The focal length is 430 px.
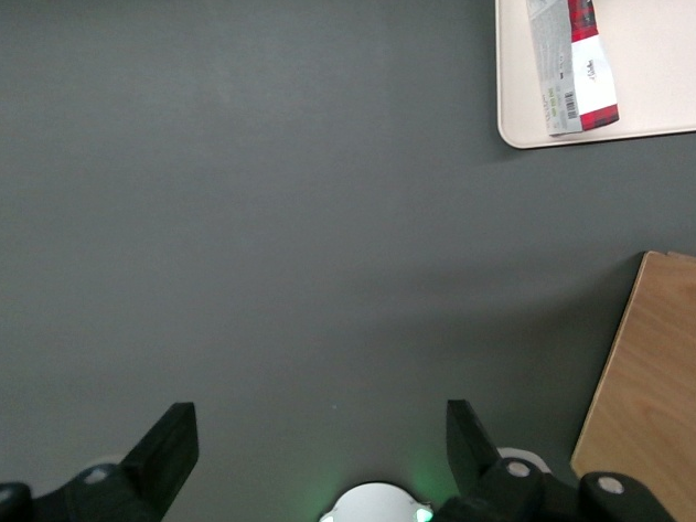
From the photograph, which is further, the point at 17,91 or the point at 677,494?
the point at 17,91

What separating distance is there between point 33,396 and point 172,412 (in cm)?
71.1

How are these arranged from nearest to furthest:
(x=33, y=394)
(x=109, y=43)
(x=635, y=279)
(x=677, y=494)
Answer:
1. (x=677, y=494)
2. (x=109, y=43)
3. (x=635, y=279)
4. (x=33, y=394)

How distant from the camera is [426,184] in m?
0.58

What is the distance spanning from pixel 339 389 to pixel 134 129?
1.531 ft

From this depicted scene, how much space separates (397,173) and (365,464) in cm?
46.3

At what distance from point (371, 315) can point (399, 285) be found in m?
0.06

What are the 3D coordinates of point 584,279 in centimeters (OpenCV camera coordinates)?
(33.6, 2.7, 60.5)

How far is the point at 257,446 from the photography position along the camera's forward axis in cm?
68.5

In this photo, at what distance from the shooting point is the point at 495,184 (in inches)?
22.62

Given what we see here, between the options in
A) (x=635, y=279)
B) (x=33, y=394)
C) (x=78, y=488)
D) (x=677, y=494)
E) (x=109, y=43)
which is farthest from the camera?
(x=33, y=394)

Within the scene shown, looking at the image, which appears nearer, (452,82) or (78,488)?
(78,488)

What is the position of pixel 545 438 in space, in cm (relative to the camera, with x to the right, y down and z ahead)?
(31.3, 28.2, 67.1)

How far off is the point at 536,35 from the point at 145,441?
1.964 ft

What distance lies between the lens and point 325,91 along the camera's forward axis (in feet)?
1.80

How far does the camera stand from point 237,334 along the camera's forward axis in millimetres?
637

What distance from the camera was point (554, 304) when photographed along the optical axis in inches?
24.19

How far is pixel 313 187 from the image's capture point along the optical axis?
0.58 meters

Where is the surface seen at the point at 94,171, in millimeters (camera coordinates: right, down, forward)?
(-344, -121, 580)

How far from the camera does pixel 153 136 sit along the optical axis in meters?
0.57

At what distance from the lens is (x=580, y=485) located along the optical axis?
0.325 feet

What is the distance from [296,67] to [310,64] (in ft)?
0.06
